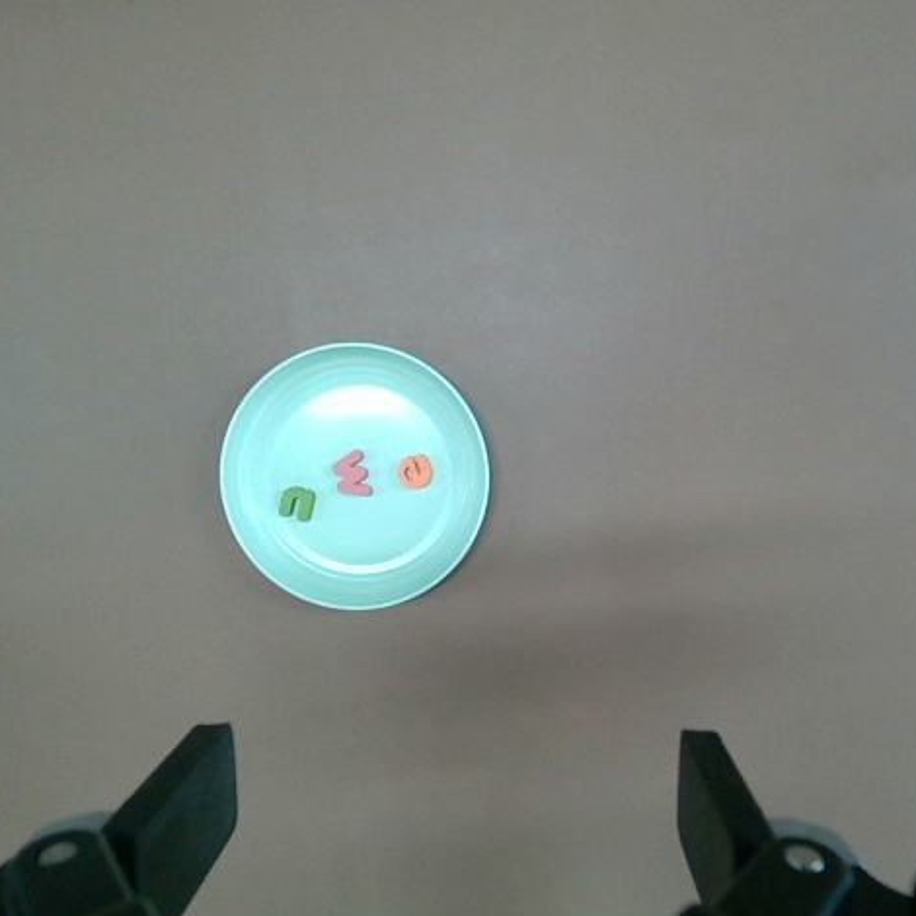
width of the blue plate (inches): 7.8
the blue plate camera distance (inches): 22.6
